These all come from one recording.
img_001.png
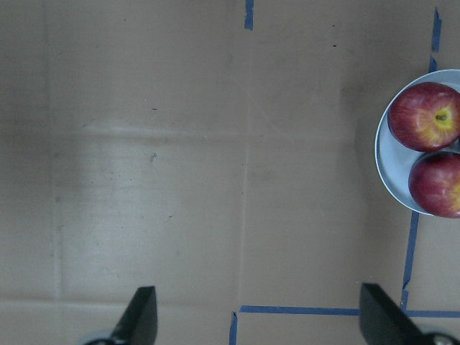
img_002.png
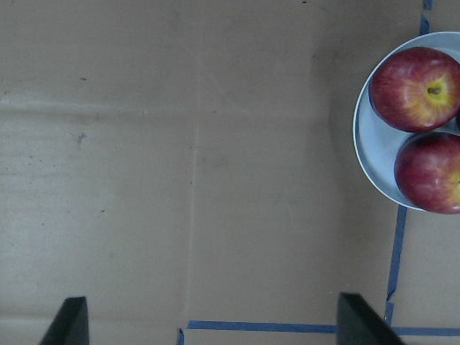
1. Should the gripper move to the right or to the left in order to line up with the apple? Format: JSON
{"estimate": "right"}
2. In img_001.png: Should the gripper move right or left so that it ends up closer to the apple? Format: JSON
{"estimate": "right"}
